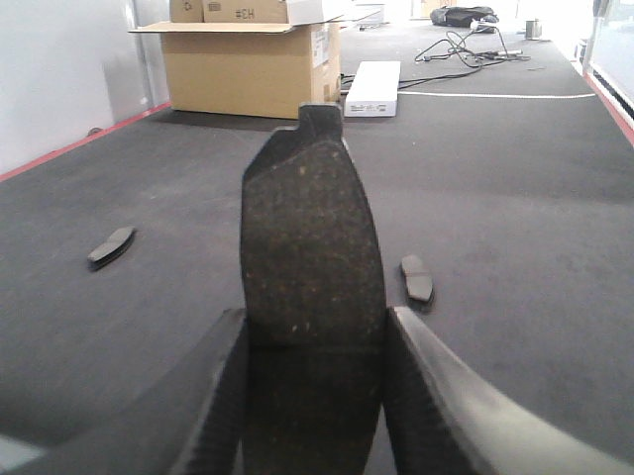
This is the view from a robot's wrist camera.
**Estimate the real-world distance between the spot at pixel <567, 134> and the spot at pixel <158, 319>.**
About 100.8 cm.

**What's the depth to the spot at pixel <307, 418>?**
About 13.0 cm.

**Which one is farther, camera-wise: the spot at pixel <158, 319> or the spot at pixel <50, 394>?**
The spot at pixel <158, 319>.

**What's the camera depth reading for the spot at pixel <193, 171>?**
About 103.6 cm.

**closer one? the spot at pixel <567, 134> / the spot at pixel <126, 67>**
The spot at pixel <567, 134>.

**For this image, determine the depth of the spot at pixel <207, 458>.**
About 7.5 cm.

